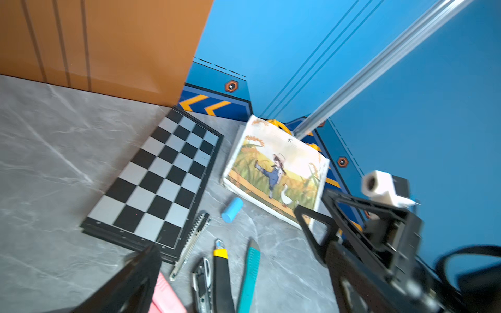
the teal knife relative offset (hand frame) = 2.1 cm right; 29.7 cm down; 20.8 cm forward
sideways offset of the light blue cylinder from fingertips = 4.1 cm left
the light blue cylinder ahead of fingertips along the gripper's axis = 24.6 cm
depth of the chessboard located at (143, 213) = 31.0 cm
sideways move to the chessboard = 18.1 cm left
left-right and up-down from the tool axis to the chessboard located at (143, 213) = 18.1 cm left; 14.0 cm down
